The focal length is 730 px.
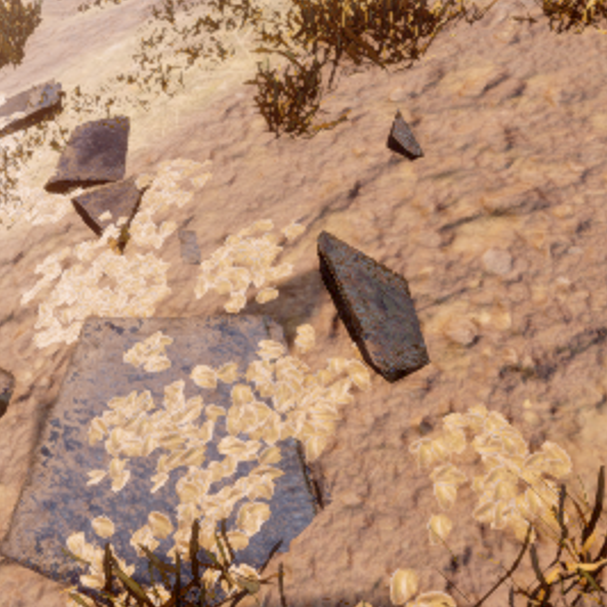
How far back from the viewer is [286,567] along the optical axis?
374 centimetres

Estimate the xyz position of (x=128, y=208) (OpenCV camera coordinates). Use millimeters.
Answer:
(-1486, -826, 6008)

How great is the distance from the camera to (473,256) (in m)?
4.78

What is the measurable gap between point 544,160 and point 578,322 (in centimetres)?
149

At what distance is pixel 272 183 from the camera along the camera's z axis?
5868mm

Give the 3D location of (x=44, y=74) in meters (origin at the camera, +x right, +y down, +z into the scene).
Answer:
(-3.33, -2.96, 8.75)

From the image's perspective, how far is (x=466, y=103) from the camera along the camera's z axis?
5.94m

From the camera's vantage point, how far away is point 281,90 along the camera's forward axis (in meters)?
6.50

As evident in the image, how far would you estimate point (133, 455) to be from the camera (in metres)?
4.24

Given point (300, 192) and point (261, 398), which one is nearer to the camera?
point (261, 398)

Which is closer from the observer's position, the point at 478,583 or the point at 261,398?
the point at 478,583

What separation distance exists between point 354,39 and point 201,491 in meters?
4.54

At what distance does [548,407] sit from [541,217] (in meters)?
1.43

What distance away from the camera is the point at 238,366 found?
450 centimetres

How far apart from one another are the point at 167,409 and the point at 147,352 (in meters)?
0.46

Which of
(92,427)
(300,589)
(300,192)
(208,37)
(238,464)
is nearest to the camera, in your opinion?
(300,589)

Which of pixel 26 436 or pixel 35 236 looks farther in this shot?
pixel 35 236

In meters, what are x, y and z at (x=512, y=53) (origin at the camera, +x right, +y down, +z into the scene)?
(1.81, -2.21, 6.28)

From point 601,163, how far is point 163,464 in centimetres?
346

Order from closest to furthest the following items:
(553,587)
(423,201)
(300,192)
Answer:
(553,587), (423,201), (300,192)

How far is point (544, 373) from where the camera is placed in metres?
4.10

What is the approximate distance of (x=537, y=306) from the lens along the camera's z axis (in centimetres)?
440

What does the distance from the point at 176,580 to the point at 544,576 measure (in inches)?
62.8
